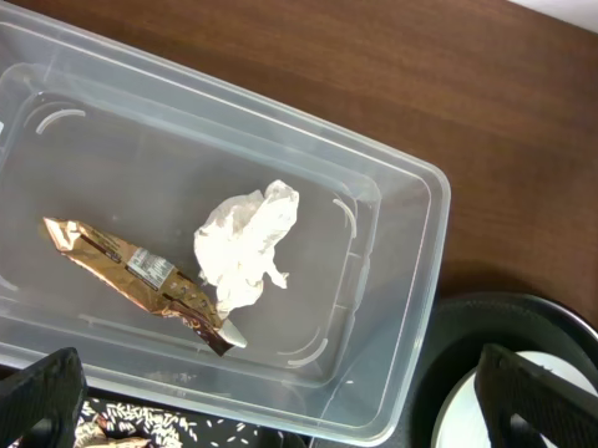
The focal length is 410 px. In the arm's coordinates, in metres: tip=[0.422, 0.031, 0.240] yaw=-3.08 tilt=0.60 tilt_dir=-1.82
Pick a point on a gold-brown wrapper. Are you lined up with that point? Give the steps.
Gold-brown wrapper: at (140, 274)
Spot straight below the gripper: (223, 299)
Offset right in the picture ≈ -0.062 m
Offset up in the picture ≈ 0.018 m
Picture right, in the arm's axes = (cos(yaw), sin(yaw)) = (cos(-3.08), sin(-3.08)) = (-0.998, -0.062)
Picture up, in the arm's axes = (-sin(yaw), cos(yaw)) = (0.062, -0.998)
Move = offset right * picture right + offset up * picture up = -0.062 * (-0.998, -0.062) + 0.018 * (0.062, -0.998) = (0.063, -0.014) m
Goal = tip + move = (0.422, 0.031) + (0.063, -0.014) = (0.485, 0.017) m
Length of the move = sqrt(0.063^2 + (-0.014)^2) = 0.065 m
Lined up (within 0.02 m)? 0.065 >= 0.02, so no
